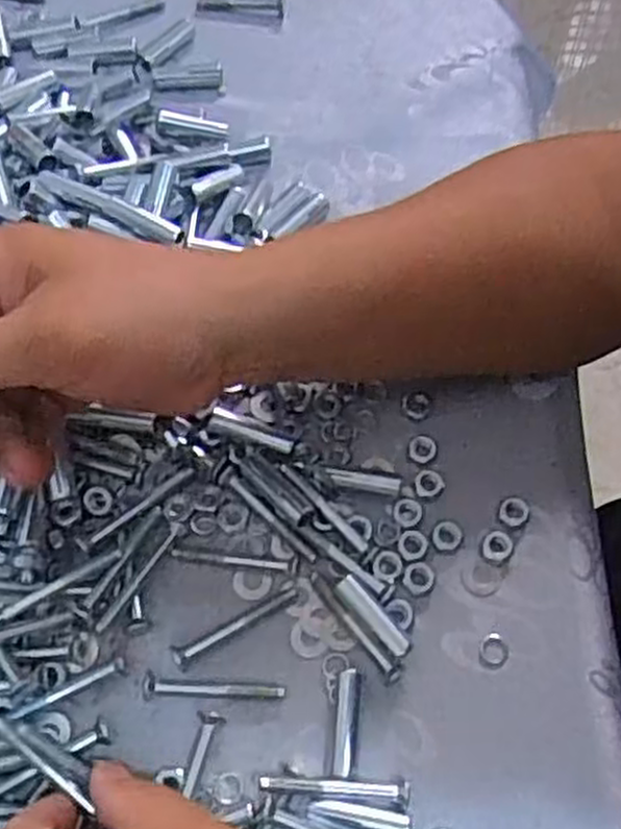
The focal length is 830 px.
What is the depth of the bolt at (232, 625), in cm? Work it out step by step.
Opposite edges: (175, 661), (298, 589)
Real size ≈ 5.9 cm
Size in the image = √((298 - 175)² + (661 - 589)²) = 143 px
Distance from the camera = focal length · real size / size in the image = 830 · 5.9 / 143 = 34.2 cm
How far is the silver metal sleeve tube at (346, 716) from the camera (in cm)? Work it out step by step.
Opposite edges: (350, 667), (343, 778)
Real size ≈ 4.3 cm
Size in the image = √((350 - 343)² + (778 - 667)²) = 111 px
Distance from the camera = focal length · real size / size in the image = 830 · 4.3 / 111 = 32.2 cm
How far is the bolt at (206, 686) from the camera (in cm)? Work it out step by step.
Opposite edges: (144, 686), (286, 692)
Real size ≈ 5.7 cm
Size in the image = √((286 - 144)² + (692 - 686)²) = 142 px
Distance from the camera = focal length · real size / size in the image = 830 · 5.7 / 142 = 33.3 cm
